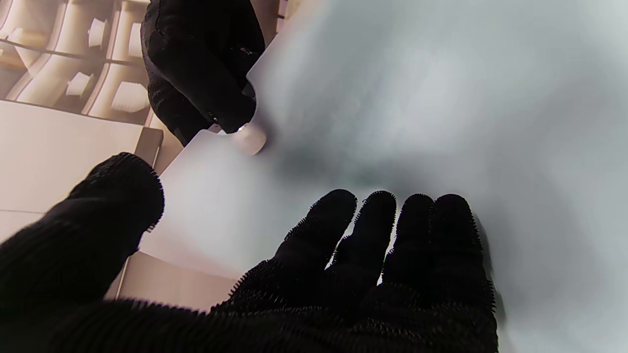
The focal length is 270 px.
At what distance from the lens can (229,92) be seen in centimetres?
12.6

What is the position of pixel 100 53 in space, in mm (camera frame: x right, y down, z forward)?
(-539, -310, 678)

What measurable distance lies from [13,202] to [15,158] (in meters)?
0.095

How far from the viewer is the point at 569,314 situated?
0.285 ft

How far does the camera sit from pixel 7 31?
627 mm

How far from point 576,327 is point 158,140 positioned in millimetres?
752

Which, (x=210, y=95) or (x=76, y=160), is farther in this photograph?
(x=76, y=160)

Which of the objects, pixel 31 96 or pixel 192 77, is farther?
pixel 31 96

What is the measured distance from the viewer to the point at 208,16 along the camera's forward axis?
139 mm

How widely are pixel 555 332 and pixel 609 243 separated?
0.035 m

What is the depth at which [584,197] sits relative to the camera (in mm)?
88

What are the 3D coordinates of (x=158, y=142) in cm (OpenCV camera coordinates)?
(-37.6, -8.0, 66.0)

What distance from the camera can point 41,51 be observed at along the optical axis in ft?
2.097

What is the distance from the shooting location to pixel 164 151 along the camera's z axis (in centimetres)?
66.8

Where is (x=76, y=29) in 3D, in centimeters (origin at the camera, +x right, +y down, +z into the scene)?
(-60.4, -37.3, 67.7)

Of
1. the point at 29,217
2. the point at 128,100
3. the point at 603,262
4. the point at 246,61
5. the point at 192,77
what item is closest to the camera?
the point at 603,262

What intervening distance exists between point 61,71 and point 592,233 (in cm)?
92.6

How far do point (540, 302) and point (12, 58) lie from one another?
98.9 cm

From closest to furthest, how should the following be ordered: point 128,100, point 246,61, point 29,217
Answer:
point 246,61
point 29,217
point 128,100

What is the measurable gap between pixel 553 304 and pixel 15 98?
91.0 cm

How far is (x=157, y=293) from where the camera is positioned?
0.536 m

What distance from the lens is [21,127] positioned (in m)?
0.560

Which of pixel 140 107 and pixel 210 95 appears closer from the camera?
pixel 210 95
